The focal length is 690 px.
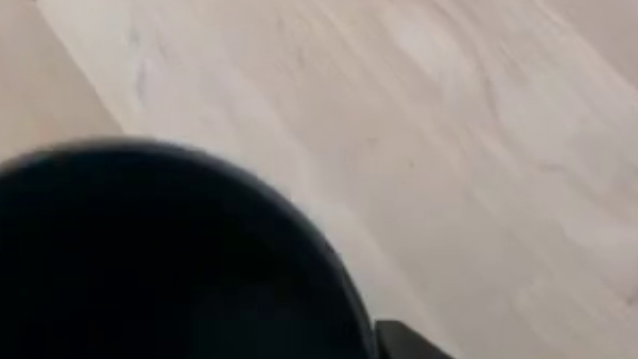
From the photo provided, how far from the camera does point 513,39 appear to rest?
0.234 metres

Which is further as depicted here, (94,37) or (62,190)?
(94,37)

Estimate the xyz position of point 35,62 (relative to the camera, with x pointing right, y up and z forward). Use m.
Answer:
(-0.110, 0.045, 0.266)

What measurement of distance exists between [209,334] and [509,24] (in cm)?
15.2

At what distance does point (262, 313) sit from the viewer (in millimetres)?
141

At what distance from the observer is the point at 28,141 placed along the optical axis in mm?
258

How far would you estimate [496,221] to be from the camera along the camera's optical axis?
0.724 ft

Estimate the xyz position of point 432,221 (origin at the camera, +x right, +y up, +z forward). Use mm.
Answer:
(36, -14, 224)

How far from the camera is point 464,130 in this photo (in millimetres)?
230

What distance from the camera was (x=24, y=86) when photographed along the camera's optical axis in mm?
264

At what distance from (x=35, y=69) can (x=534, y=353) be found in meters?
0.207

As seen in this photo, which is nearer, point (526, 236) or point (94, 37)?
point (526, 236)

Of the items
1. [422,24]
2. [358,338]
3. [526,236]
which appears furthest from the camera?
[422,24]

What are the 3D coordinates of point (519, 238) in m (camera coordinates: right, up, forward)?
(0.063, -0.019, 0.218)

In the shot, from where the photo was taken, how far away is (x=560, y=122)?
22.5 cm

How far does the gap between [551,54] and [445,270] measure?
79 mm

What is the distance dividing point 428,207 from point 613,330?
6.7 cm

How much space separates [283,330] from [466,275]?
0.310 ft

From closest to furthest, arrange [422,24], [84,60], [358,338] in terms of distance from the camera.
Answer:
1. [358,338]
2. [422,24]
3. [84,60]

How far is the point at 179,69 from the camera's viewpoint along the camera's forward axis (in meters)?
0.254

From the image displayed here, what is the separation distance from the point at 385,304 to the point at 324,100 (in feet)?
0.240

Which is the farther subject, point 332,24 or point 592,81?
point 332,24

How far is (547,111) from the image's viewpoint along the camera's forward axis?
0.227 m
